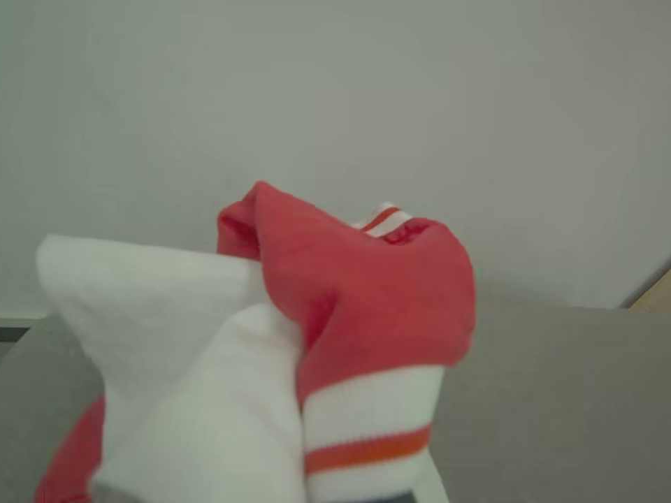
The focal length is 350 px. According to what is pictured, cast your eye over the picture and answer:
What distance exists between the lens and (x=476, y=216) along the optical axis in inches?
22.77

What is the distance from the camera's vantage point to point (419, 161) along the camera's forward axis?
1.643ft

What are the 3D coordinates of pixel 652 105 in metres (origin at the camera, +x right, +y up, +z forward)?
(0.459, 0.212, 0.517)

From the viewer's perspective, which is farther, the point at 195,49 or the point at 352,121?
the point at 352,121

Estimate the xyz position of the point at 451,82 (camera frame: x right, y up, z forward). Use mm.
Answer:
(141, 209, 447)

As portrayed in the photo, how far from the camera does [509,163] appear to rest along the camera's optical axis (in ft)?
1.745

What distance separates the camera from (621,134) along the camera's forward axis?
537 mm

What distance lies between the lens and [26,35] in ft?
1.038

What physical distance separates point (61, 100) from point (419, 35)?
0.402 meters

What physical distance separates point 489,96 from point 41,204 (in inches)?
23.23

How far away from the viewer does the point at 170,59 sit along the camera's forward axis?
1.187ft

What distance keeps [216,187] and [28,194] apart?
228 millimetres

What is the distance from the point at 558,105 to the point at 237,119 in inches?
16.98

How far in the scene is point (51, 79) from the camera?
34.1 centimetres

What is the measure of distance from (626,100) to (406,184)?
32.9 centimetres

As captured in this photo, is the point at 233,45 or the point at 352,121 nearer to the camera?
the point at 233,45

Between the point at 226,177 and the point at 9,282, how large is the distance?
35.7 centimetres

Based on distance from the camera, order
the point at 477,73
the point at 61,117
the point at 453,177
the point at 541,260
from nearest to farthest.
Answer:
the point at 61,117 < the point at 477,73 < the point at 453,177 < the point at 541,260

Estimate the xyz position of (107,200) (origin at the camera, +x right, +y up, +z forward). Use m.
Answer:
(-0.295, 0.066, 0.424)

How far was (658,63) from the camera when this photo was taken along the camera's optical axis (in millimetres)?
482

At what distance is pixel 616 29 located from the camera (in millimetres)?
446

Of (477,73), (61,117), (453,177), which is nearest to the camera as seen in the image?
(61,117)
